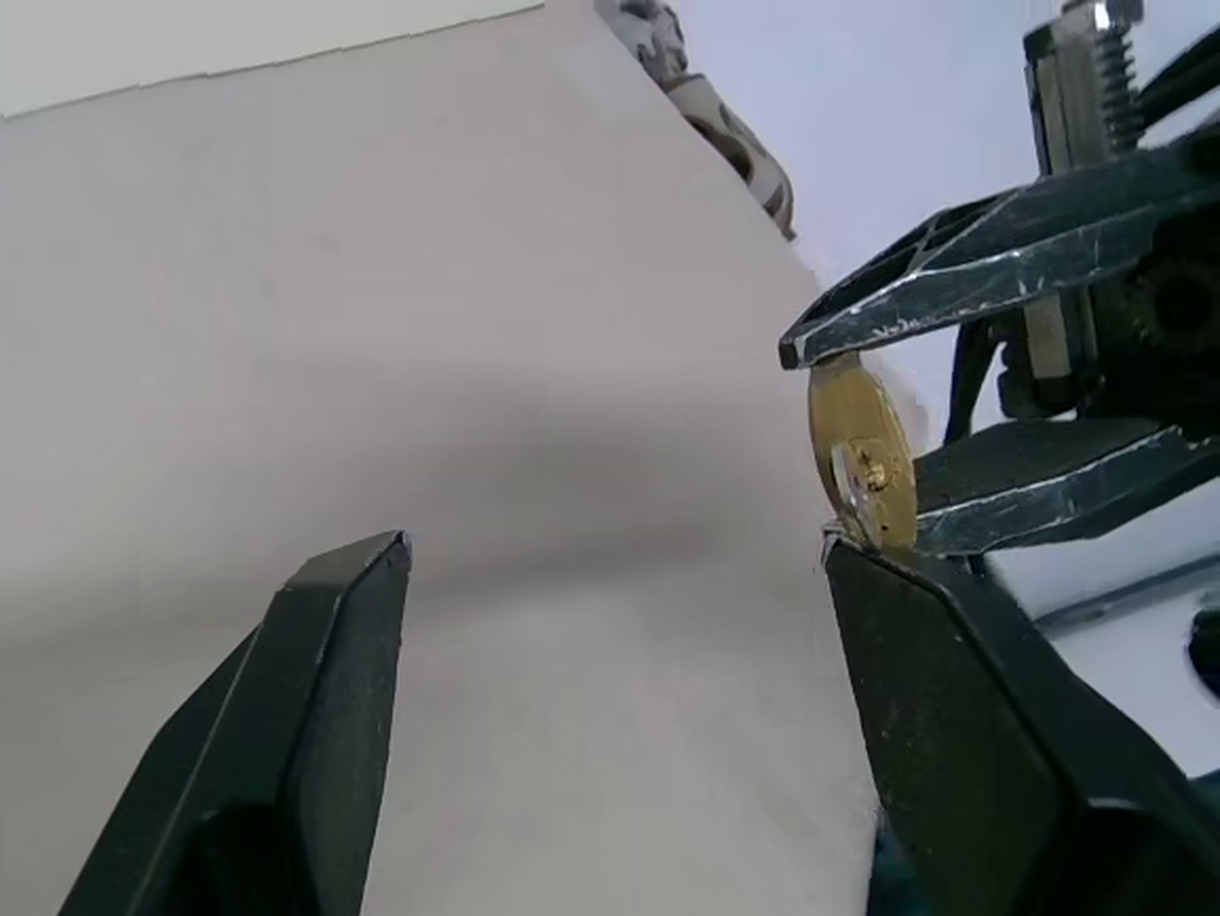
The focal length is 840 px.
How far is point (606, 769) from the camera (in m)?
0.256
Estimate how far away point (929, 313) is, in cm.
10.4
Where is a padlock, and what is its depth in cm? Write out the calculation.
Pixel: (860, 454)
Endpoints: (819, 470), (907, 441)
Apparent size = sqrt((907 - 819)^2 + (470 - 441)^2) = 93 px
Physical size: about 1.1 cm
Depth = focal length * physical size / apparent size = 840 * 1.1 / 93 = 9.9 cm
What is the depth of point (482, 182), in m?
0.356
